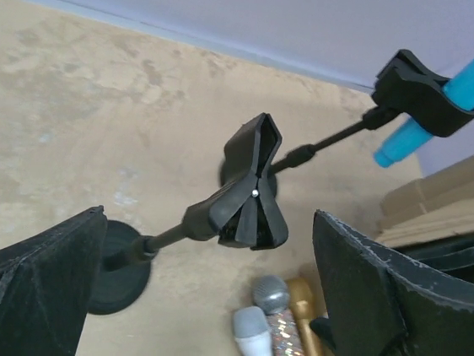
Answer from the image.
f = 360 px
On screen, relative to the gold microphone seen at (301, 304), is the stand seen at (239, 216) up or down?
up

If the gripper picked up the stand seen at (239, 216), would it bring it closer to the camera or farther from the camera to place it at the gold microphone seen at (301, 304)?
farther

Is the gold microphone seen at (301, 304) left of the robot's gripper in this frame?
no

Which horizontal direction in the frame should the gripper slide to get away from the stand seen at (239, 216)?
left

